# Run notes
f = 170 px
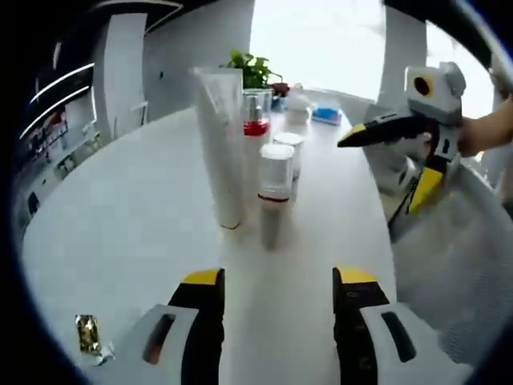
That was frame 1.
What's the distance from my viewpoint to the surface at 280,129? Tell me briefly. Estimated at 0.60 m.
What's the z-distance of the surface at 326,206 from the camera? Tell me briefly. 0.27 m or so.
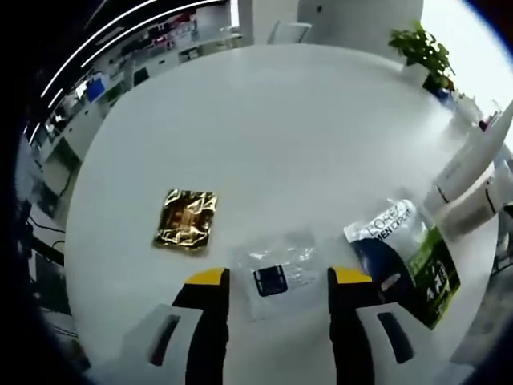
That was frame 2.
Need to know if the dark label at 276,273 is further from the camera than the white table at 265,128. no
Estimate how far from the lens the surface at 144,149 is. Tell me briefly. Estimated at 0.20 m.
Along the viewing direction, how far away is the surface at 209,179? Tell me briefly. 0.17 m.
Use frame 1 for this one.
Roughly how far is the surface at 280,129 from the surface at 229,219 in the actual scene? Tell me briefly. Somewhere around 0.51 m.
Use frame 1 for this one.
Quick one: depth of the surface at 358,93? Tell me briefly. About 1.61 m.
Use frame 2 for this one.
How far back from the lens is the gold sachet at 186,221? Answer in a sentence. That's 0.15 m.
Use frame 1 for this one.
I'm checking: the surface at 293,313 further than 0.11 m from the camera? yes
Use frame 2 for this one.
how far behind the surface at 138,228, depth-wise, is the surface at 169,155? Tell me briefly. About 0.05 m.
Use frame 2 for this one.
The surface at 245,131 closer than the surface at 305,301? no
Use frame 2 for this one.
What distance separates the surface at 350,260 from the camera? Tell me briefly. 0.13 m, roughly.
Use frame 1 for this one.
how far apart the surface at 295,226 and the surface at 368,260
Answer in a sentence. The distance is about 0.11 m.
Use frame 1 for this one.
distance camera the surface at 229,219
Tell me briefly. Around 0.18 m.
